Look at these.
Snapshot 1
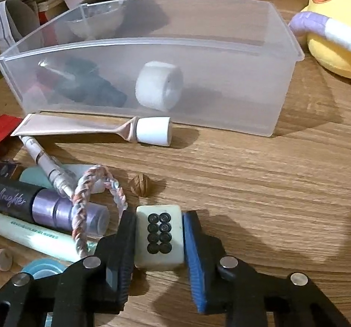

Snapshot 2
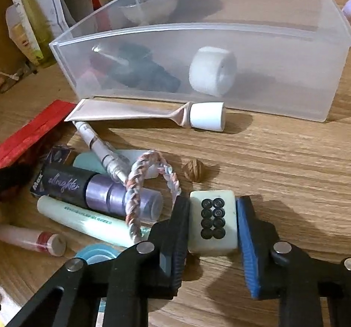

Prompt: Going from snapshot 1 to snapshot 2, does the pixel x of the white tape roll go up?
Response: yes

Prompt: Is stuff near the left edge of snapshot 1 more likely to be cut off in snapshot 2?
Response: no

